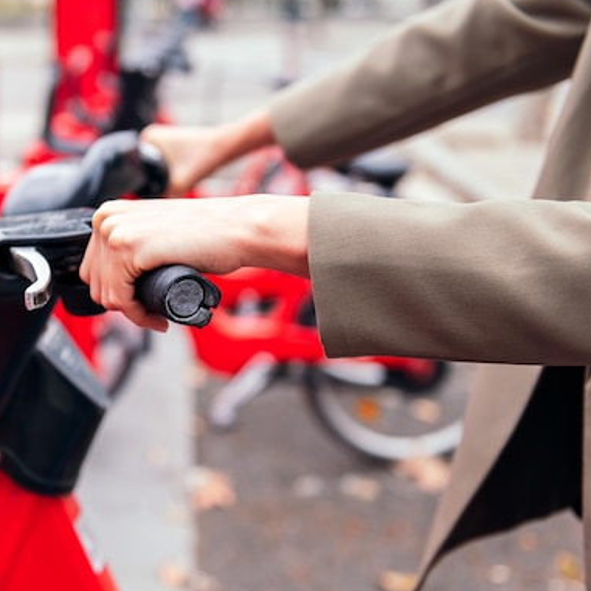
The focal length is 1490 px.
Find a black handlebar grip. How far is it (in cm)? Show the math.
Location: (179, 295)
Edge pixels: (137, 281), (216, 306)
Apparent size = sqrt((216 - 137)^2 + (306 - 281)^2) = 83 px
Physical size: about 5.9 cm
Depth = focal length * physical size / apparent size = 1490 * 5.9 / 83 = 105.9 cm
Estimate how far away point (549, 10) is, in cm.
144.8
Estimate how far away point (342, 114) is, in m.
1.537
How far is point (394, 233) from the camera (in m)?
1.077
